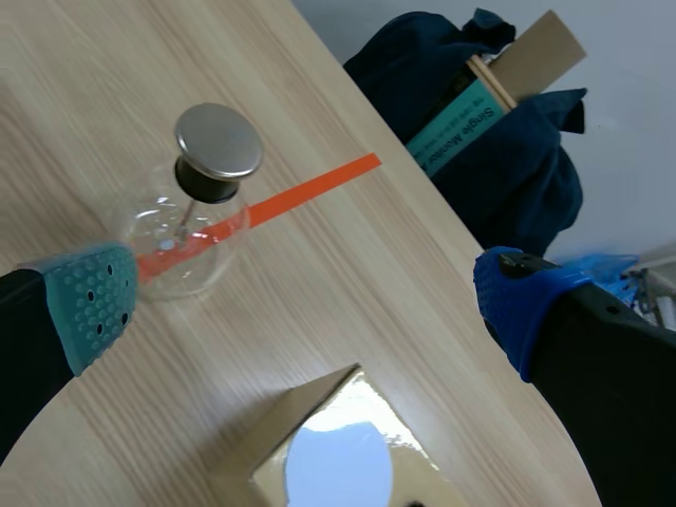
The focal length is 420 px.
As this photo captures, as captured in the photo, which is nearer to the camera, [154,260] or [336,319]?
[154,260]

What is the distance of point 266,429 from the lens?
280 mm

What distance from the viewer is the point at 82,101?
1.197 ft

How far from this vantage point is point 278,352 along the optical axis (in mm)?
358

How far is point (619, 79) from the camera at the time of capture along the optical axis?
1.024m

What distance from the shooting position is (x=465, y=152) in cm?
58.5

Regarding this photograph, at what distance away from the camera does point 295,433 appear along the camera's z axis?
0.233 meters

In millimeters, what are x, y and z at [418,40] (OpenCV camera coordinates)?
(110, -312, 606)

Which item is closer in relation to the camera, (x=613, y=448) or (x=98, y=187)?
(x=613, y=448)

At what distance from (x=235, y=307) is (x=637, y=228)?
1.766m

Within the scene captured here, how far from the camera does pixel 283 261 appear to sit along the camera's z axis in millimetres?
400

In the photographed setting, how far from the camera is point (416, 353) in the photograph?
434mm

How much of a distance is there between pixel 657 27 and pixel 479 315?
34.65 inches

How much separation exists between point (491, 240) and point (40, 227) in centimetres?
57.9

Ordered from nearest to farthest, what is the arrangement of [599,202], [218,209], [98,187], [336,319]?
[218,209] < [98,187] < [336,319] < [599,202]

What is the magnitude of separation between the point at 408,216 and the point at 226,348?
282 mm

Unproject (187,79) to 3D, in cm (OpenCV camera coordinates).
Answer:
(-16.7, -18.3, 43.5)

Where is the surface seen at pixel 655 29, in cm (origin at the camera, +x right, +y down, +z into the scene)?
(69.2, -49.6, 90.7)

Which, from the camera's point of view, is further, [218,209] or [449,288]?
[449,288]

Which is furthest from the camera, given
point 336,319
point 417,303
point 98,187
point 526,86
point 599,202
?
point 599,202

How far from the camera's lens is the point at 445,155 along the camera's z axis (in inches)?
24.51

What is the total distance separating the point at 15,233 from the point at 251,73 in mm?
306

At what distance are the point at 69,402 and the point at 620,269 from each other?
1.934m
